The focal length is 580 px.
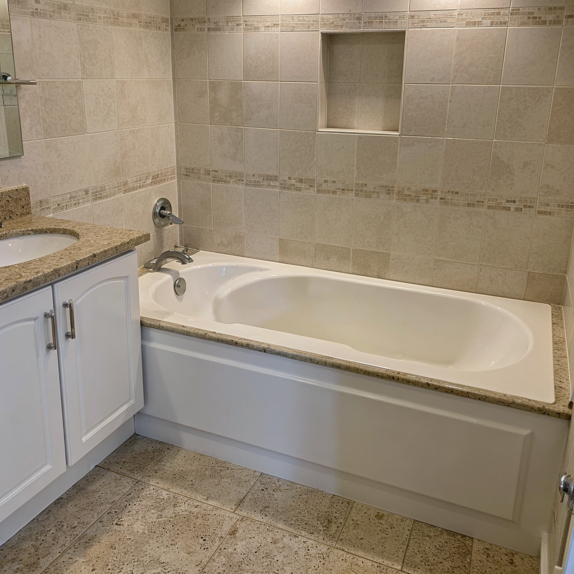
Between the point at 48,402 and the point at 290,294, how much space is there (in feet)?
4.65

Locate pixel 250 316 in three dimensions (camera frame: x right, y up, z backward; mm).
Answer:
(-185, -151, -2949)

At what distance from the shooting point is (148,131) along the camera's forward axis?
286cm

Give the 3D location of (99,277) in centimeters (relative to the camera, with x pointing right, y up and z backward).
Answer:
(-64, 3, -197)

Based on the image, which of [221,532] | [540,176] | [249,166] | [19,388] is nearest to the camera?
[19,388]

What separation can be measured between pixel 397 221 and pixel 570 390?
115cm

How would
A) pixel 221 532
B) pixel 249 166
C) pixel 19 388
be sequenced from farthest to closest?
pixel 249 166 → pixel 221 532 → pixel 19 388

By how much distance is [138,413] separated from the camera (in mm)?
2520

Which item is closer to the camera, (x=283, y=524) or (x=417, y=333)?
(x=283, y=524)

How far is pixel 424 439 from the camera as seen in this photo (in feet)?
6.47

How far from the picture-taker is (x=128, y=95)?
2.67 m

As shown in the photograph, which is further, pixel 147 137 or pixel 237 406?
pixel 147 137

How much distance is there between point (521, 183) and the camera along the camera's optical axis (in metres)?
2.48

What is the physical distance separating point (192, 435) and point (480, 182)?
65.4 inches

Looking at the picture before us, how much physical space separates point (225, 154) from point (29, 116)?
1.05m

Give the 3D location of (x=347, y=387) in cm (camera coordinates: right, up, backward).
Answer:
(22, -36, -205)

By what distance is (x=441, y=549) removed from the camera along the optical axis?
1.96m

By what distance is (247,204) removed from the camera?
305cm

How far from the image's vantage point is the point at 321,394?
2092 millimetres

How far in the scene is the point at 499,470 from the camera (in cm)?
190

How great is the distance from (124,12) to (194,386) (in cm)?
168

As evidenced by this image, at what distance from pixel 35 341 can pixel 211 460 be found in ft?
3.18

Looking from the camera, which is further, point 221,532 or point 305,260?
point 305,260
